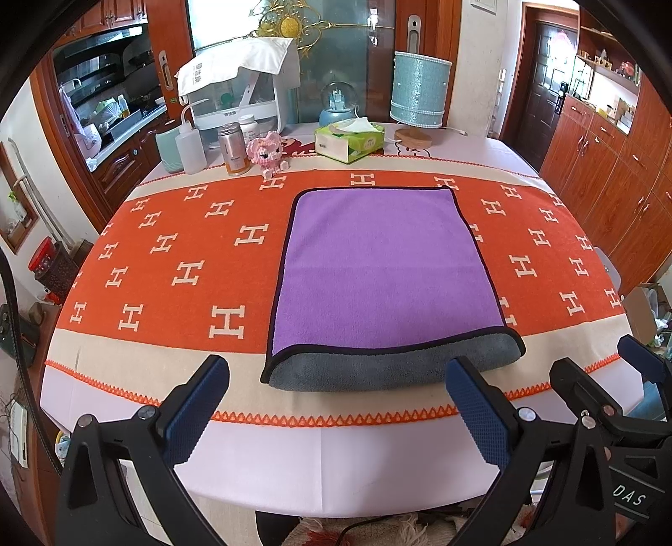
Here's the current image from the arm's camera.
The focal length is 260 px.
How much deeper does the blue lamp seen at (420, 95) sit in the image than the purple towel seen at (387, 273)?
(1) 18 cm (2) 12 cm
2
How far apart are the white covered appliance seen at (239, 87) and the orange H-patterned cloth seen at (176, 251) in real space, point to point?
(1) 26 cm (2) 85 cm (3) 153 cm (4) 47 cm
4
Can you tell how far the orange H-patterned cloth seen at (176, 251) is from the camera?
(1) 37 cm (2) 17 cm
1
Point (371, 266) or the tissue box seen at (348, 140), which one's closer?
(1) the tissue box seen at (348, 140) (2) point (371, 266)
2
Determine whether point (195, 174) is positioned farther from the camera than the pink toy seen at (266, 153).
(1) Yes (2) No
1
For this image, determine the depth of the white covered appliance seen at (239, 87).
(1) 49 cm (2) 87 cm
1
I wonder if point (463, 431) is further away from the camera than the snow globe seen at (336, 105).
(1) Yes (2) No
2
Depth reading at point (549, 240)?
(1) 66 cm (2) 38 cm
2
